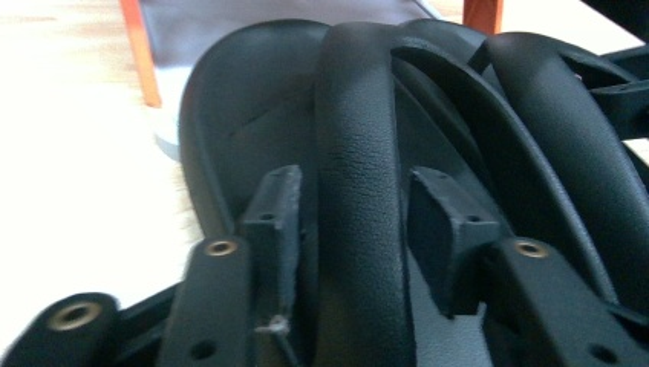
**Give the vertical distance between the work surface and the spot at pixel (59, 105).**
0.0 cm

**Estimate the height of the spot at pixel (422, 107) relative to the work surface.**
3.6 cm

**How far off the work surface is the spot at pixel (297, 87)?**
2.9 cm

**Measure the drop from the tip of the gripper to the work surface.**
4.0 cm

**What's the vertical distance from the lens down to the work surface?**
13.1 cm

